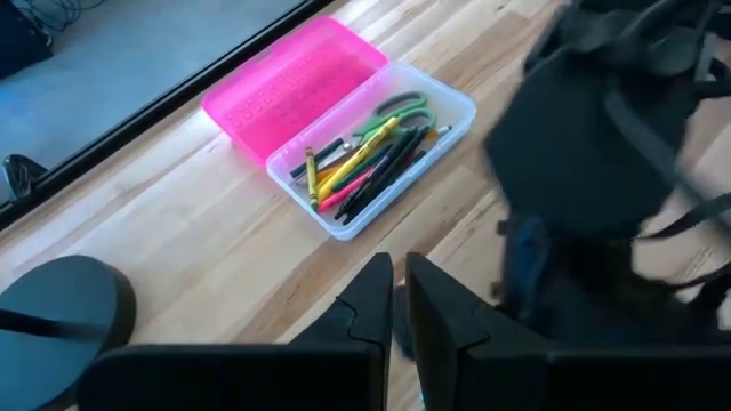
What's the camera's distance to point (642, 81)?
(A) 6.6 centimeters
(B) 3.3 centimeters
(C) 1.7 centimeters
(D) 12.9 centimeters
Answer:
D
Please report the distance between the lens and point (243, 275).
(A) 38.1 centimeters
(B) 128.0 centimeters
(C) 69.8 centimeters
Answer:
A
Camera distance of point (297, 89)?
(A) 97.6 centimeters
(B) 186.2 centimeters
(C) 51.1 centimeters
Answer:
C
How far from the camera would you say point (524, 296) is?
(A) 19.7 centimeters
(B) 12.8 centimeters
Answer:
A
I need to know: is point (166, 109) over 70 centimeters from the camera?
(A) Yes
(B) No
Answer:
B
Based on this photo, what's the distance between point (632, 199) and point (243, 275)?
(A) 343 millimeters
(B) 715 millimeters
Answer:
A
